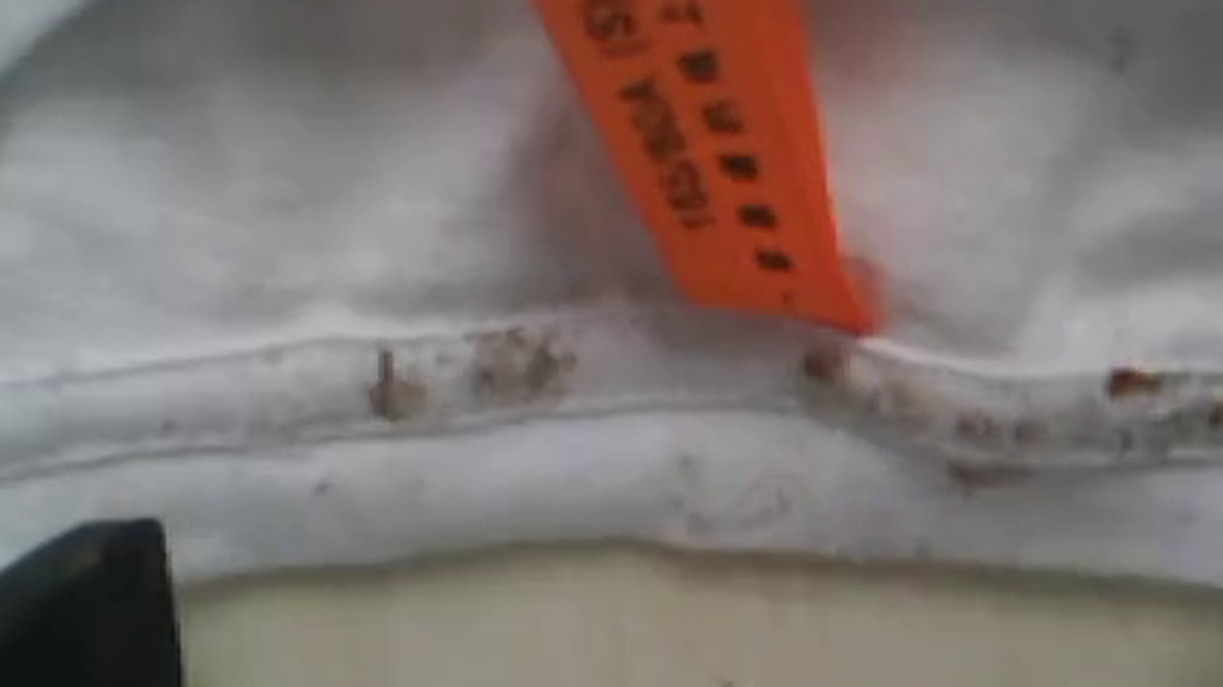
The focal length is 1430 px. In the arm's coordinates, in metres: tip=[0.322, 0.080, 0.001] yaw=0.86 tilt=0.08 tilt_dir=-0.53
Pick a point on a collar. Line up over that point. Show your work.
Collar: pixel (685, 423)
Spot straight below the gripper: (752, 519)
Offset right in the image ≈ -0.007 m
Offset up in the image ≈ 0.011 m
Image right, in the arm's axes = (cos(yaw), sin(yaw)) = (cos(0.86), sin(0.86)) = (0.652, 0.758)
Image up, in the arm's axes = (-sin(yaw), cos(yaw)) = (-0.758, 0.652)
Move = offset right × image right + offset up × image up = -0.007 × (0.652, 0.758) + 0.011 × (-0.758, 0.652) = (-0.013, 0.002) m
Target = tip + move = (0.322, 0.080) + (-0.013, 0.002) = (0.309, 0.082) m
Distance to move = √((-0.013)² + 0.002²) = 0.013 m
Lined up already (within 0.02 m)? 0.013 < 0.02, so yes
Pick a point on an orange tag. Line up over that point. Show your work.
Orange tag: pixel (685, 48)
Spot straight below the gripper: (752, 519)
Offset right in the image ≈ -0.006 m
Offset up in the image ≈ 0.049 m
Image right, in the arm's axes = (cos(yaw), sin(yaw)) = (cos(0.86), sin(0.86)) = (0.652, 0.758)
Image up, in the arm's axes = (-sin(yaw), cos(yaw)) = (-0.758, 0.652)
Move = offset right × image right + offset up × image up = -0.006 × (0.652, 0.758) + 0.049 × (-0.758, 0.652) = (-0.041, 0.027) m
Target = tip + move = (0.322, 0.080) + (-0.041, 0.027) = (0.281, 0.107) m
Distance to move = √((-0.041)² + 0.027²) = 0.049 m
Lined up already (within 0.02 m)? 0.049 ≥ 0.02, so no
